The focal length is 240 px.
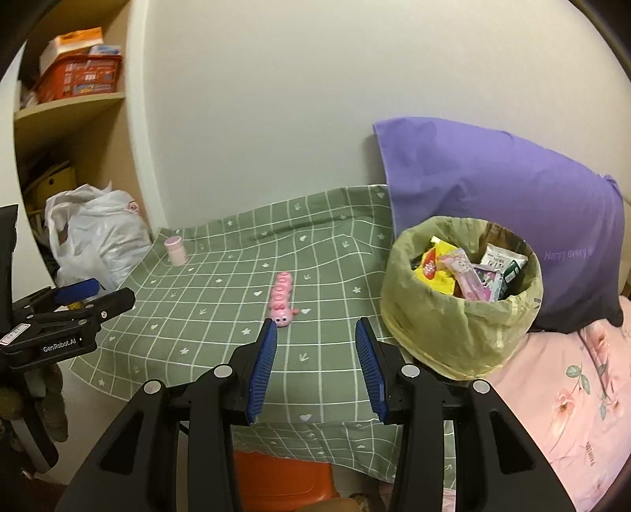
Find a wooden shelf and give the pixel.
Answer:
(66, 106)

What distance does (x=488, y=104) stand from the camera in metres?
0.394

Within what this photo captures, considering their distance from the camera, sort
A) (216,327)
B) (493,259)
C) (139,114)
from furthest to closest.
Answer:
(139,114) > (216,327) > (493,259)

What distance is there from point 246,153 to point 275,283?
32.1 cm

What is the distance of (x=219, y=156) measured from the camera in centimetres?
52.2

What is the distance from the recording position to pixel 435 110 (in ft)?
1.414

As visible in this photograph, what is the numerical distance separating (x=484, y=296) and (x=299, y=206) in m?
0.417

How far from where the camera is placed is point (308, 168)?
53.4 centimetres

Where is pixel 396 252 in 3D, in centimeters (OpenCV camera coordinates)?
(11.5, -1.7, 33.0)

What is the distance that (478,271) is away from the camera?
29.4cm

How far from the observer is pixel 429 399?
0.201 ft

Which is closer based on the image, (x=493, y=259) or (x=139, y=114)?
(x=493, y=259)

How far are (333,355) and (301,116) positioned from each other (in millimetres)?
483

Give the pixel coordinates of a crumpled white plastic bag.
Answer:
[94, 236]

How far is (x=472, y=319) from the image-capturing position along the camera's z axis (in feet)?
0.725

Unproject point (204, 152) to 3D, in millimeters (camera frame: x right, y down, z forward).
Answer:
(-276, -279, 515)

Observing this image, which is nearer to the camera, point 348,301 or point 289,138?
point 348,301

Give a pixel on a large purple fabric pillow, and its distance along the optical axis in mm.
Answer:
(501, 205), 389 mm

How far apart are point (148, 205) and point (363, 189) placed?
0.563m

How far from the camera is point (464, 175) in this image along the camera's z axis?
1.278 ft

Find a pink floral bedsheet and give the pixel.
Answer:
(572, 394)

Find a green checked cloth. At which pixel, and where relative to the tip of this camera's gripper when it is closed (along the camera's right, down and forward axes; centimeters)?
(236, 284), offset (-16.6, 0.4, 36.1)
